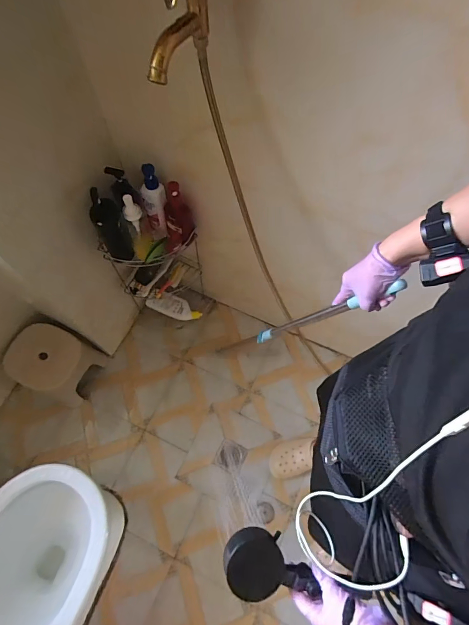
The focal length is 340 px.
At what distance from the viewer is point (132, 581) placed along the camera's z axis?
107.3 cm

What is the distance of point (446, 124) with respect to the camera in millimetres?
544

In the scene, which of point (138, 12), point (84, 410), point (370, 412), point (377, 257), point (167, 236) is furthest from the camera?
point (84, 410)

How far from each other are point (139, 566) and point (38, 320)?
89.0cm

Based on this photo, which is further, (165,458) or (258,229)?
(165,458)

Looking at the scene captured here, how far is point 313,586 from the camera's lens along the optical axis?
1.614 feet

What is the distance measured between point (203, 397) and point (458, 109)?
1.10 metres

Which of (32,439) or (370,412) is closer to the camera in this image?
(370,412)

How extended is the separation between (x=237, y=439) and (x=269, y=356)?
33.8 cm

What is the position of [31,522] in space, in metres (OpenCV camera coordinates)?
(-0.568, 0.588, 0.946)

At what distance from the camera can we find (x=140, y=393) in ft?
4.32

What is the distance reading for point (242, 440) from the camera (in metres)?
1.25

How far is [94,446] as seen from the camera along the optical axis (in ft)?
4.01

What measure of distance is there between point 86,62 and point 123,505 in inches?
49.93

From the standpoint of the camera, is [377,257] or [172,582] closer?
[377,257]

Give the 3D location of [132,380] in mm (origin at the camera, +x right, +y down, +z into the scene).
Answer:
(-402, 266, 1331)

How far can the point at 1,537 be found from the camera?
887 millimetres

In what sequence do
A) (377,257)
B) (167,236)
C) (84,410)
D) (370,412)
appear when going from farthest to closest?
(84,410)
(167,236)
(377,257)
(370,412)

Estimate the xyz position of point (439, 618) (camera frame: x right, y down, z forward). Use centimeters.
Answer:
(21.3, 32.0, 35.3)

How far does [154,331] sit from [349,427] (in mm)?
1121

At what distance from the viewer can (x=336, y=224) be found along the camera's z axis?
0.79m

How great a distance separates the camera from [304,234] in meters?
0.85

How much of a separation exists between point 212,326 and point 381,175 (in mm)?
923
